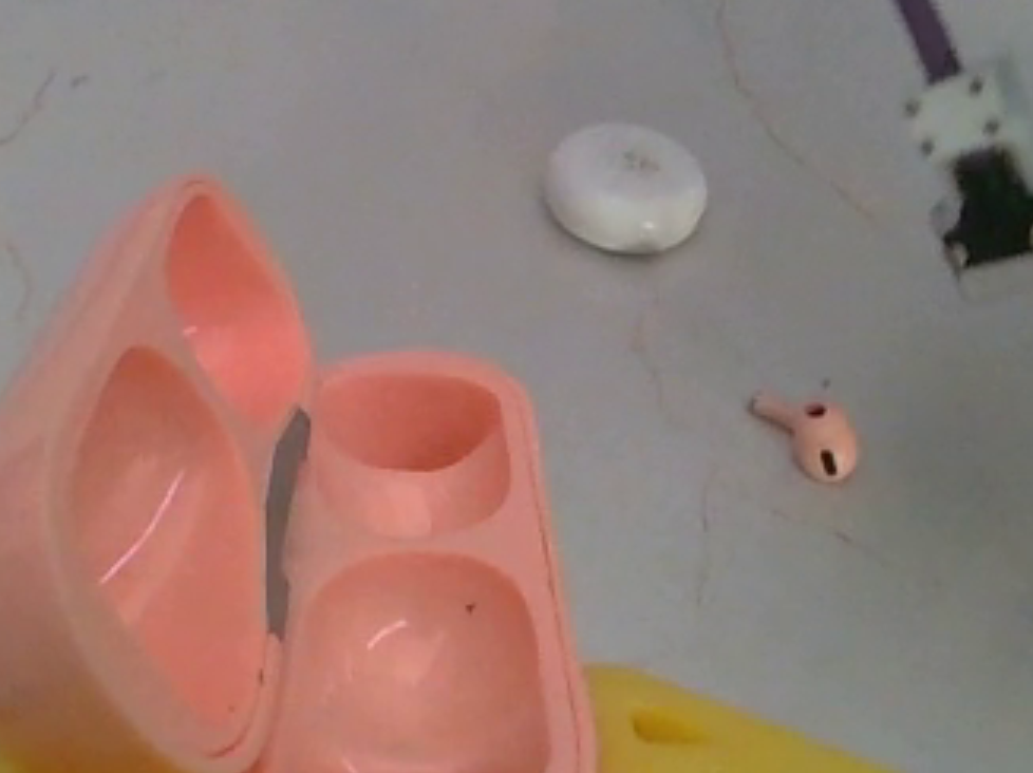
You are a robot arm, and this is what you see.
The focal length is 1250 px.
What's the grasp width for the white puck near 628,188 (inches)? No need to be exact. 2 inches
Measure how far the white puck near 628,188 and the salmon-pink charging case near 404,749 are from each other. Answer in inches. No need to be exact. 12 inches
